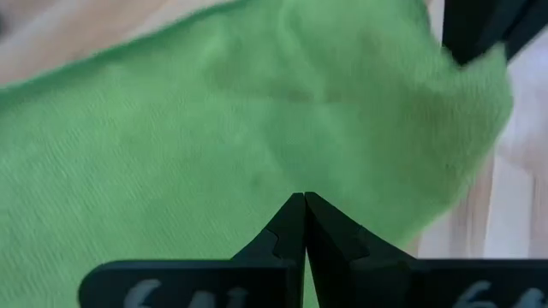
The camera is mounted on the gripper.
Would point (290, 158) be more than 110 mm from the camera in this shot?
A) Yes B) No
A
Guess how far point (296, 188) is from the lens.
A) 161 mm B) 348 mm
A
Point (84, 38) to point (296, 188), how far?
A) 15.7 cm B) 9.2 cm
A
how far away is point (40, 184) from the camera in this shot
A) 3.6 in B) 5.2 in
B
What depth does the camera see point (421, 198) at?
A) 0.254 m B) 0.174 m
B
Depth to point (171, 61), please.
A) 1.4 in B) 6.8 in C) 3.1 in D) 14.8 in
B
